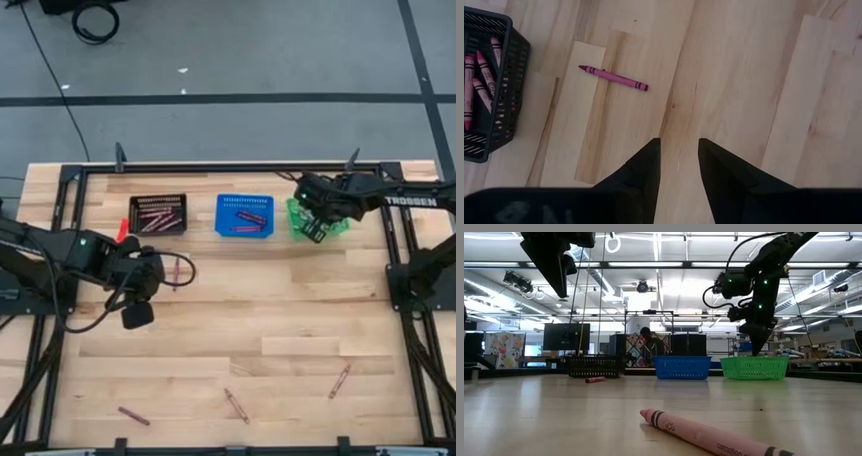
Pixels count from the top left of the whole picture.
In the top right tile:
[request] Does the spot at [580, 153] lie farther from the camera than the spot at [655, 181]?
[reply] yes
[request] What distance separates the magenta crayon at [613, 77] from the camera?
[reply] 25.3 centimetres
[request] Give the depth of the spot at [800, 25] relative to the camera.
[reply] 25.2 centimetres
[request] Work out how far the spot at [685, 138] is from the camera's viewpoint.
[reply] 25.9 centimetres
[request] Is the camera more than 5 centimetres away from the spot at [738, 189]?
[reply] yes
